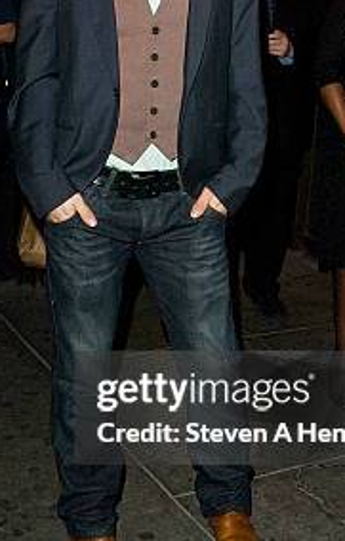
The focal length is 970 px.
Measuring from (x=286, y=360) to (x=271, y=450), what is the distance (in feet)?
2.96

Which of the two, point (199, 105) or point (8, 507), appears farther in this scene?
point (8, 507)

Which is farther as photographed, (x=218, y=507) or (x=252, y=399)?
(x=252, y=399)

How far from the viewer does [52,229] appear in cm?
281

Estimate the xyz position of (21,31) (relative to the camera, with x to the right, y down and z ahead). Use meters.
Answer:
(-0.42, -0.66, 2.66)

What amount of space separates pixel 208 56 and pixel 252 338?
255 centimetres

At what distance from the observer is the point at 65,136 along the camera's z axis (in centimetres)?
271

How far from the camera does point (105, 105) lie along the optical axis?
2632mm

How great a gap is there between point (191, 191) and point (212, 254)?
0.22 meters

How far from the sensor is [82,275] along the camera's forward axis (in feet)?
9.20

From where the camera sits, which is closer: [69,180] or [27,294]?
[69,180]

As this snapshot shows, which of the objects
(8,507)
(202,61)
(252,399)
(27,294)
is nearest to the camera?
(202,61)

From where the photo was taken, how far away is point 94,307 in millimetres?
2847

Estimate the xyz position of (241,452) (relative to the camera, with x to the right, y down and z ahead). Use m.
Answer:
(0.21, 0.56, 3.05)

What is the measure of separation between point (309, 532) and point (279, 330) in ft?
6.31

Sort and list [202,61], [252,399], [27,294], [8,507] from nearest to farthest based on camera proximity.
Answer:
[202,61], [8,507], [252,399], [27,294]

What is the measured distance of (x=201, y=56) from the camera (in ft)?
8.73

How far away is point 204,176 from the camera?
282cm

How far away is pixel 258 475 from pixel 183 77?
166 centimetres

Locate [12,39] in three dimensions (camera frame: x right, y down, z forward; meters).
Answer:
(-0.78, -1.12, 4.64)

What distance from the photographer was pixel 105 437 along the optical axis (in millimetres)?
3032

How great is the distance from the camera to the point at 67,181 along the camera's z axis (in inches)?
105

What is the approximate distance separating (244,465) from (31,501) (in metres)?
0.82
